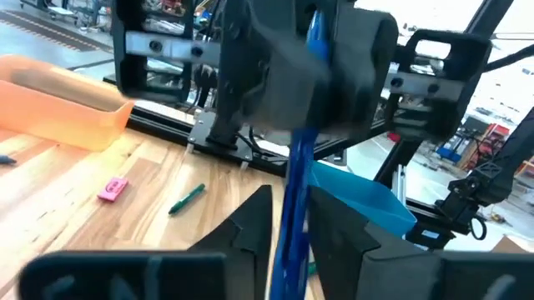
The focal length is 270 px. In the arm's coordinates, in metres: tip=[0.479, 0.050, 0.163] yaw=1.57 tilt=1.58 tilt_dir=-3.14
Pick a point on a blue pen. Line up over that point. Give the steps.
Blue pen: pixel (289, 267)
Spot straight below the gripper: (293, 199)
Error right in the picture ~ 0.007 m
Error up in the picture ~ -0.013 m
Picture right, in the arm's axes = (cos(yaw), sin(yaw)) = (cos(1.57), sin(1.57)) = (0.001, 1.000)
Picture up, in the arm's axes = (-sin(yaw), cos(yaw)) = (-1.000, 0.001)
Move = error right * picture right + error up * picture up = 0.007 * (0.001, 1.000) + (-0.013) * (-1.000, 0.001) = (0.013, 0.007) m
Goal = tip + move = (0.479, 0.050) + (0.013, 0.007) = (0.492, 0.057) m
Distance to move = sqrt(0.013**2 + 0.007**2) = 0.015 m
Lined up to begin with (within 0.02 m)? 0.015 < 0.02, so yes
